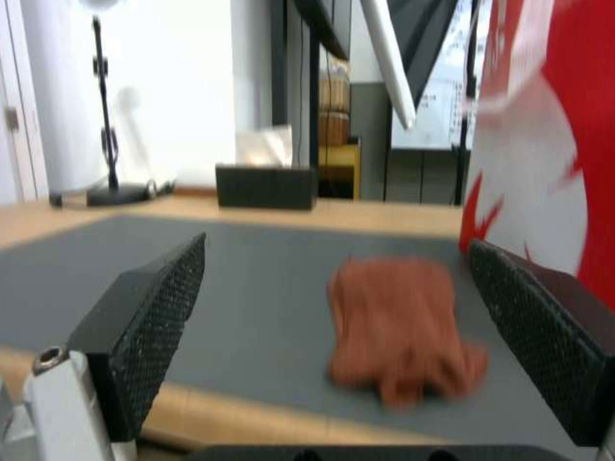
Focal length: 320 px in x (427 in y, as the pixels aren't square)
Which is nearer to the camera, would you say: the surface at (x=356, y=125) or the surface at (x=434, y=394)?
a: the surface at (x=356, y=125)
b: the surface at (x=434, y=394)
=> b
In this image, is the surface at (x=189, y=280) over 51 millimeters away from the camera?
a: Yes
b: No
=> a
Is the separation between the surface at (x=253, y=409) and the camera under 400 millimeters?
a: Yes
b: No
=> a
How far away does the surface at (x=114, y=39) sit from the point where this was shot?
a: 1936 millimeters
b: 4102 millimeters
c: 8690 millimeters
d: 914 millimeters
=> d
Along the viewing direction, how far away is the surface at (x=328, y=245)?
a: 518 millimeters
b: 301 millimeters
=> a
